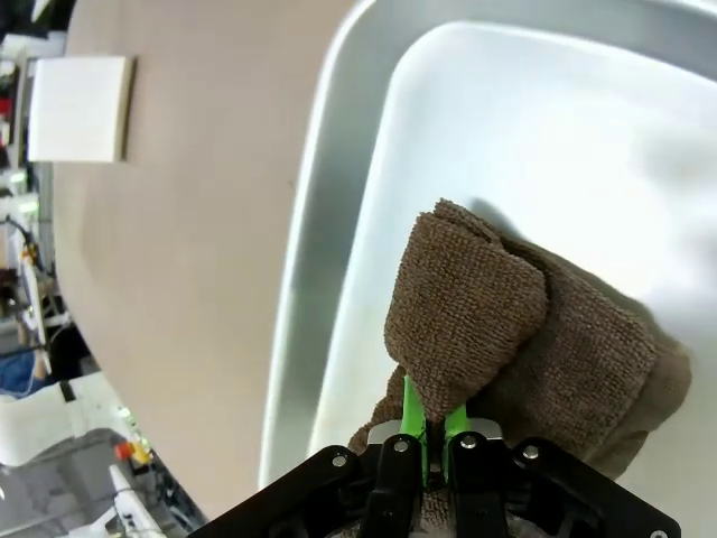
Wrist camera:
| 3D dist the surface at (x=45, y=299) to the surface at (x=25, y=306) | 413 millimetres. |
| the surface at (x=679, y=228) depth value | 96 millimetres. |
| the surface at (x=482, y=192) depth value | 138 millimetres. |
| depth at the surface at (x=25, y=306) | 2021 millimetres. |
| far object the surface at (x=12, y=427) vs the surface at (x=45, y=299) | The surface at (x=45, y=299). |
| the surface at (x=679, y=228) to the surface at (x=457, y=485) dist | 100 millimetres. |
